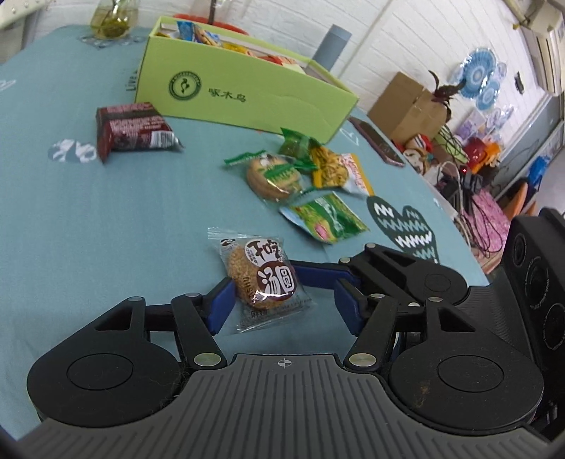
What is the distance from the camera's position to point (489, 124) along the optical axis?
1.21m

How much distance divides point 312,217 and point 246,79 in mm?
166

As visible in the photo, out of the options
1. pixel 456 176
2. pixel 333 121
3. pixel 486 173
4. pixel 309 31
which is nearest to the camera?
pixel 333 121

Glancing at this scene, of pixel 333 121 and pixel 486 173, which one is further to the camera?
pixel 486 173

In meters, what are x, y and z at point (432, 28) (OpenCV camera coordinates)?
(0.533, -0.708, 0.661)

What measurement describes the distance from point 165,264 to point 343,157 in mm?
238

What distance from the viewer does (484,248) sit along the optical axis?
0.77 metres

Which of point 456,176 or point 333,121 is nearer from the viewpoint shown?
point 333,121

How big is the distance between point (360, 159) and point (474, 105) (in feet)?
3.95

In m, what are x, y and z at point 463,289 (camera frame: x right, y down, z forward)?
(0.103, 0.040, 0.126)

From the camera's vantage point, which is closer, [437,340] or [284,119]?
[437,340]

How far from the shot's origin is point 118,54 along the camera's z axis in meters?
0.31

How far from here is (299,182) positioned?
25.0 centimetres

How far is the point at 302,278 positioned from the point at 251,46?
0.37m

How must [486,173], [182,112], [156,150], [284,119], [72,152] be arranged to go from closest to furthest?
[72,152] < [156,150] < [182,112] < [284,119] < [486,173]

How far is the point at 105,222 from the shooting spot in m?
0.15

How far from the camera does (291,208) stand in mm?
240

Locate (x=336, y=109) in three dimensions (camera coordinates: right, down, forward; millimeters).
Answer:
(66, -151, 330)

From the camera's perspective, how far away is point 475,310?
0.351ft

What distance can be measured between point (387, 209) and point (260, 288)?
0.26m

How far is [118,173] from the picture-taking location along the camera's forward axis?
17.8 cm

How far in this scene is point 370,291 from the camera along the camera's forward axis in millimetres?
153

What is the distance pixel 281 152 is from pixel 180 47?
15.8 cm
